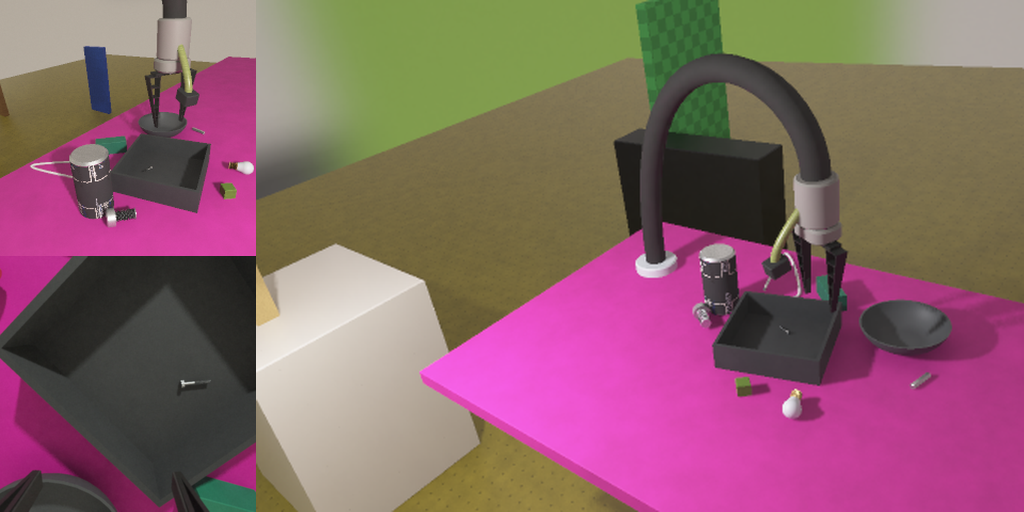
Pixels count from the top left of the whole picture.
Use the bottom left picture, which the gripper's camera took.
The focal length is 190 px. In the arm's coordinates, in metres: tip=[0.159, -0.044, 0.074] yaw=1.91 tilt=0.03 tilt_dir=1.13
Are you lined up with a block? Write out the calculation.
Block: pixel (228, 496)
Where the gripper would land: (115, 407)
Error right in the picture: about 0.109 m
Error up in the picture: about -0.085 m
Picture right, in the arm's axes = (cos(yaw), sin(yaw)) = (cos(1.91), sin(1.91)) = (-0.333, 0.943)
Picture up, in the arm's axes = (-sin(yaw), cos(yaw)) = (-0.943, -0.333)
Move = error right * picture right + error up * picture up = 0.109 * (-0.333, 0.943) + (-0.085) * (-0.943, -0.333) = (0.044, 0.131) m
Target = tip + move = (0.159, -0.044) + (0.044, 0.131) = (0.203, 0.087) m
Distance to move = sqrt(0.044^2 + 0.131^2) = 0.138 m
Lined up (within 0.02 m)? 0.138 >= 0.02, so no
